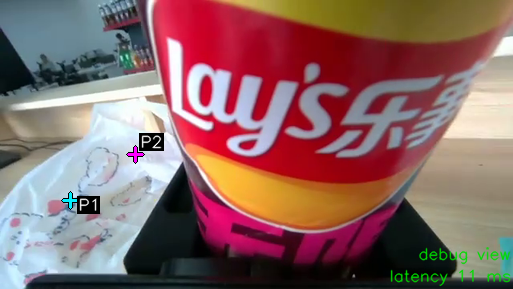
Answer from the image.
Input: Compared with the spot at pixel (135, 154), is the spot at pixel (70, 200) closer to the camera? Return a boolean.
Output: True
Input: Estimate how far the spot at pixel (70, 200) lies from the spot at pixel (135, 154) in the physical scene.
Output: 124 mm
